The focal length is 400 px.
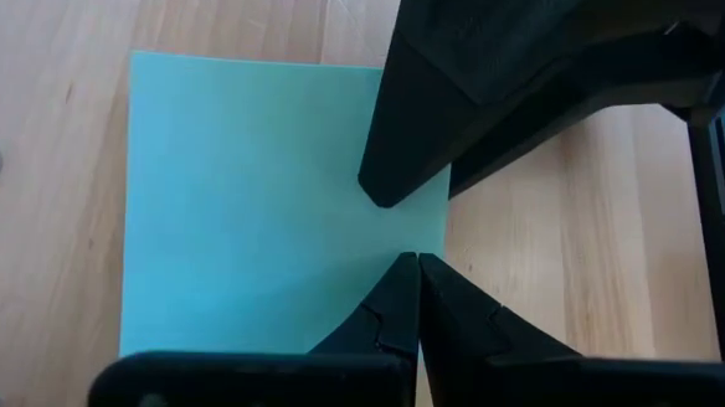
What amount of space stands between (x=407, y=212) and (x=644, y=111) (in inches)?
5.25

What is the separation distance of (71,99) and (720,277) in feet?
0.78

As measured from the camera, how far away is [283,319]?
9.5cm

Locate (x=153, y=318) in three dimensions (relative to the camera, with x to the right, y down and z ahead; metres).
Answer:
(-0.044, 0.024, 0.085)

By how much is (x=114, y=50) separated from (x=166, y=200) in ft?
0.12

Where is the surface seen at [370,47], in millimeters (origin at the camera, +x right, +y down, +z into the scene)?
(2, -46, 120)

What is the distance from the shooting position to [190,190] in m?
0.09

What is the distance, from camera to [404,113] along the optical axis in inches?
3.58

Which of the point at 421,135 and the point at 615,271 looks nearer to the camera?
the point at 421,135

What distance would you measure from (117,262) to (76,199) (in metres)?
0.02

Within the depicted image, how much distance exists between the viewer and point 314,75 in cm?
10.5

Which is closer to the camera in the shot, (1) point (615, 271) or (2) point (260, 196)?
(2) point (260, 196)

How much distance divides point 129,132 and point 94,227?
22 millimetres

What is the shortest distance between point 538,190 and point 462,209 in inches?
1.32

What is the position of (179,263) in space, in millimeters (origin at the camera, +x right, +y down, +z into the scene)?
(-40, 13, 88)

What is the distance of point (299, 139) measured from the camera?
0.10 m

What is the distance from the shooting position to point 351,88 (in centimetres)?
10.8

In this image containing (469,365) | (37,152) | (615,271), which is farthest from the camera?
(615,271)

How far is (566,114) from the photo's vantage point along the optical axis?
0.10m

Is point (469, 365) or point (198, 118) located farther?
point (198, 118)

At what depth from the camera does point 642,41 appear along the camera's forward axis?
9.6cm

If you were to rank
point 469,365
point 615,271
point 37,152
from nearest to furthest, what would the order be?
point 469,365 < point 37,152 < point 615,271

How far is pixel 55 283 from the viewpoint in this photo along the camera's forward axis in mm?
80
